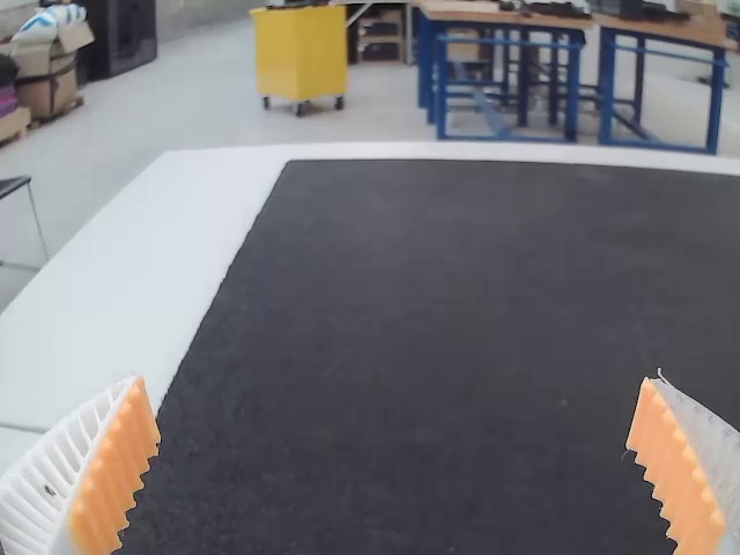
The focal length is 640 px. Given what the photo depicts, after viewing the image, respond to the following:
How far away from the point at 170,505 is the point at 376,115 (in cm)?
404.9

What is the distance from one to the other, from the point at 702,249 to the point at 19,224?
10.176 ft

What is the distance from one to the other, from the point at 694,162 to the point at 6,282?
2.48 m

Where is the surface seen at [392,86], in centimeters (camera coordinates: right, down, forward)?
(-5.1, -167.3, 505.4)

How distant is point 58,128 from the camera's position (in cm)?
449.0

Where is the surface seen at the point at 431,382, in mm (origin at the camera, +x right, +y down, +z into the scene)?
(24, 67, 458)

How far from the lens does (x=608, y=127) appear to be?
284.3 cm

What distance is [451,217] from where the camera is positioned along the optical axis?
2.432 feet

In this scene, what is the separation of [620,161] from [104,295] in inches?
31.72

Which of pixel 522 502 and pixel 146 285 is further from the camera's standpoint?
pixel 146 285

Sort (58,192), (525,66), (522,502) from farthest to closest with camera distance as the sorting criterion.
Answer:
(525,66)
(58,192)
(522,502)

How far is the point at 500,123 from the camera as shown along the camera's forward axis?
3.25m

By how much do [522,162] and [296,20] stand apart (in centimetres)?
337.2

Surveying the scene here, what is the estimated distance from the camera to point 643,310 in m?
0.55

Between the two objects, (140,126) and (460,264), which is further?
(140,126)

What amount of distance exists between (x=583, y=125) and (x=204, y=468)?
3.62 metres

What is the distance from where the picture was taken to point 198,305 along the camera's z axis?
56.7 cm

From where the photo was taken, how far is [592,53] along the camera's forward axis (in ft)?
15.50

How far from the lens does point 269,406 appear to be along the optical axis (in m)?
0.43

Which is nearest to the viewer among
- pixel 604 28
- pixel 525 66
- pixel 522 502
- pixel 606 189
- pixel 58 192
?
pixel 522 502

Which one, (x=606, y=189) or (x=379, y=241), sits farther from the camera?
(x=606, y=189)

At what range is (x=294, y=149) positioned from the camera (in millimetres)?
1018

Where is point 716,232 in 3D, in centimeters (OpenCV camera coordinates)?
(40.6, -7.1, 72.1)
